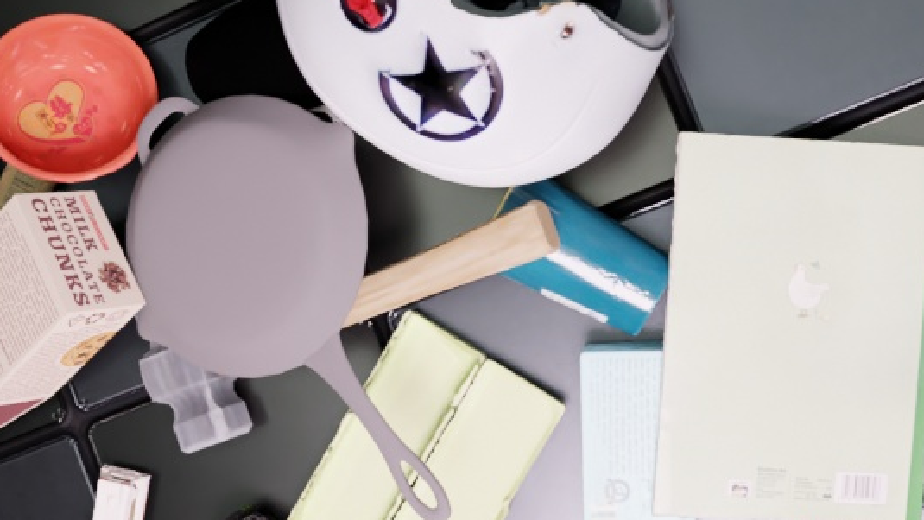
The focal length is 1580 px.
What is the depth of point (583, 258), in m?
1.03
